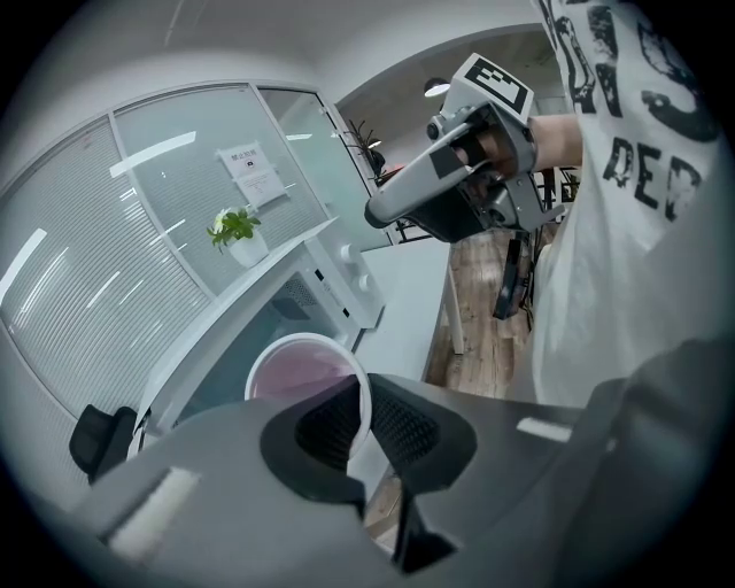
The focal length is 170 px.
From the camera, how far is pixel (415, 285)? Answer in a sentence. It's about 471 mm away.
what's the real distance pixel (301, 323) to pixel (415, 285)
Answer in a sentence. My estimate is 319 mm.
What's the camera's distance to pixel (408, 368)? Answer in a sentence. The camera is 301 mm from pixel (408, 368).
